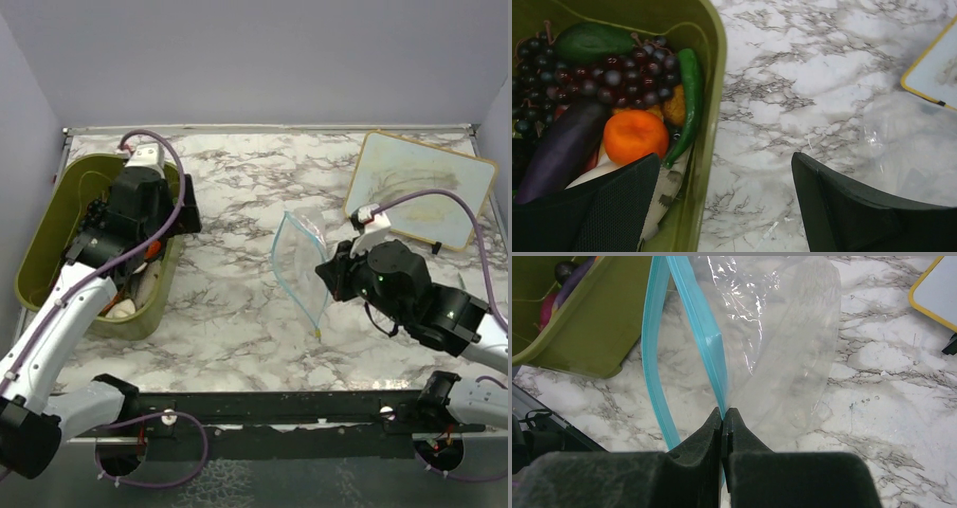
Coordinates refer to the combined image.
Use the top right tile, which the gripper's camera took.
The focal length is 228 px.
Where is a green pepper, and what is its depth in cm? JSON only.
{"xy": [689, 94], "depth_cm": 28.6}
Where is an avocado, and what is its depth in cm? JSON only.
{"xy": [591, 41], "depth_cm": 27.9}
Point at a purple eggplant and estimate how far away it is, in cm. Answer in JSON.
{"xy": [559, 149], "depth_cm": 25.0}
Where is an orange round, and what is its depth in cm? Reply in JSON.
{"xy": [635, 135], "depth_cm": 24.8}
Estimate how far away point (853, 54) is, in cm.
44.8
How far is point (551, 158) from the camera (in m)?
0.248
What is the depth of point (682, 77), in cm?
29.7
